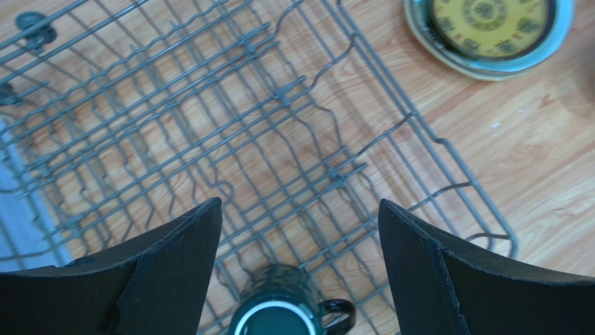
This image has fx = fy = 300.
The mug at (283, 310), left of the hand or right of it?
left

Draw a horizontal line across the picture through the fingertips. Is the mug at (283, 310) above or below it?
below

